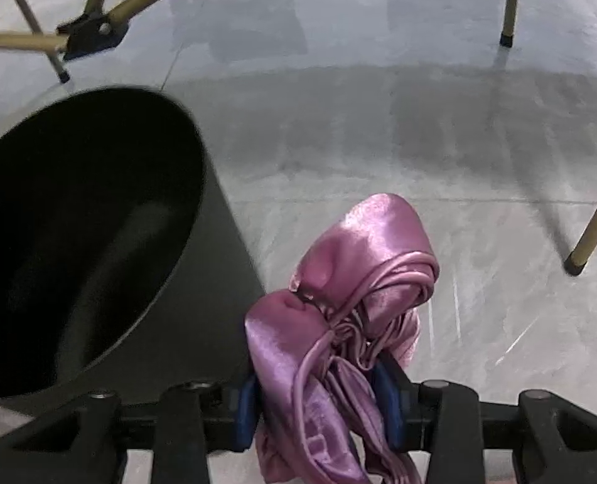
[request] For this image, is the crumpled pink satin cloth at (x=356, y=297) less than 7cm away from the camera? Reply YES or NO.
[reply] NO
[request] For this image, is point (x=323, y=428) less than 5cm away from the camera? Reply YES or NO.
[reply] NO
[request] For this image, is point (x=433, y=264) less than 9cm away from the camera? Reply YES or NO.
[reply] NO
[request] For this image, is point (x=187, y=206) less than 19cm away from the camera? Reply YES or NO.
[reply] NO
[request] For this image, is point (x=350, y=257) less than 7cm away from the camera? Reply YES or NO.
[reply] NO
